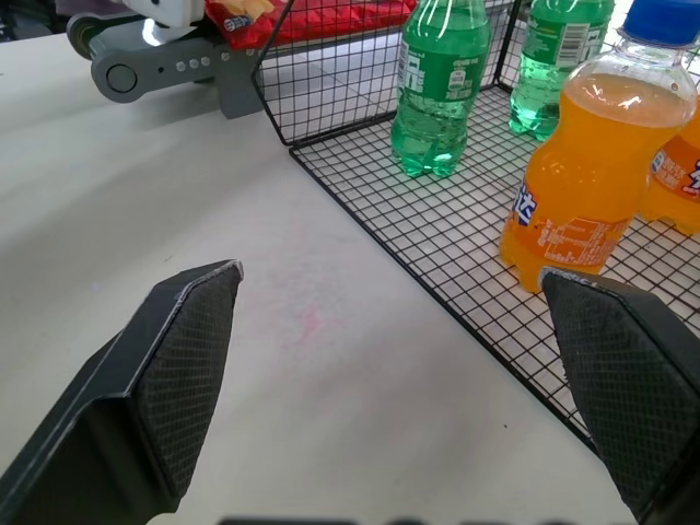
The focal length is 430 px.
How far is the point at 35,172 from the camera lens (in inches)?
14.06

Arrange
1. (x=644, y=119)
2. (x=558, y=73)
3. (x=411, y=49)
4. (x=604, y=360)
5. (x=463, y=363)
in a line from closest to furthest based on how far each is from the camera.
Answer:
(x=604, y=360)
(x=644, y=119)
(x=463, y=363)
(x=411, y=49)
(x=558, y=73)

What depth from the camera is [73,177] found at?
35.3 cm

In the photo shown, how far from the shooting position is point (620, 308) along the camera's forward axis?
7.3 cm

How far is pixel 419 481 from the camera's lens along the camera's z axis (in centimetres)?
19.3

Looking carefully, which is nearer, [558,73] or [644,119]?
[644,119]

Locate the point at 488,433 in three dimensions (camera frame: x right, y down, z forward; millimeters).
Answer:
(71, 85, 210)

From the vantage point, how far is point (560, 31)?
13.04 inches

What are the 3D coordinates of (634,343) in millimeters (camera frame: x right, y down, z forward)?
(47, 14, 69)

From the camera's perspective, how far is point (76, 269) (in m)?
0.28

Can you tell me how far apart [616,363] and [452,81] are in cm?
26.1

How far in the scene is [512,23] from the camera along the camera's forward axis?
1.501 feet

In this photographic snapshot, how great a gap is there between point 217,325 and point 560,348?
0.241ft

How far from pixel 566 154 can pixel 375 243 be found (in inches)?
5.31

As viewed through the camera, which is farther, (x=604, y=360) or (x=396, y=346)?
(x=396, y=346)

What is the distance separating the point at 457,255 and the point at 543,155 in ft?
0.30

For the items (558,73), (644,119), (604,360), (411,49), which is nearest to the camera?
(604,360)

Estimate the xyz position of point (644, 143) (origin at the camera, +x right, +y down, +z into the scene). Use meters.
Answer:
(0.138, -0.053, 0.196)

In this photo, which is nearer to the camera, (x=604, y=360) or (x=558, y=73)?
(x=604, y=360)

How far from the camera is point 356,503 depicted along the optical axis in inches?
7.32

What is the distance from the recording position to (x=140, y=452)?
0.199 ft

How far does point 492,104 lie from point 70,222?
40.8cm

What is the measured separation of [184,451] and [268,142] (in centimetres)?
35.8
